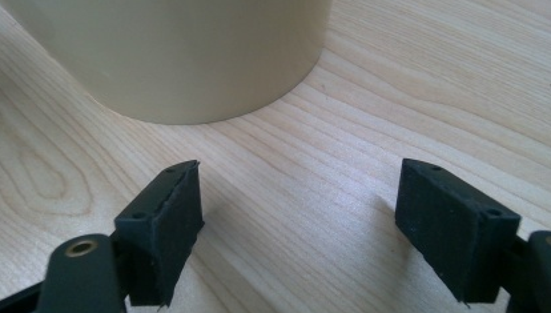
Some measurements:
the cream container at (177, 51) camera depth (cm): 9
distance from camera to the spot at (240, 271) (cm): 10
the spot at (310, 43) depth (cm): 12
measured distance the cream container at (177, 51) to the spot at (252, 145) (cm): 5
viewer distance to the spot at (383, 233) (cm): 10
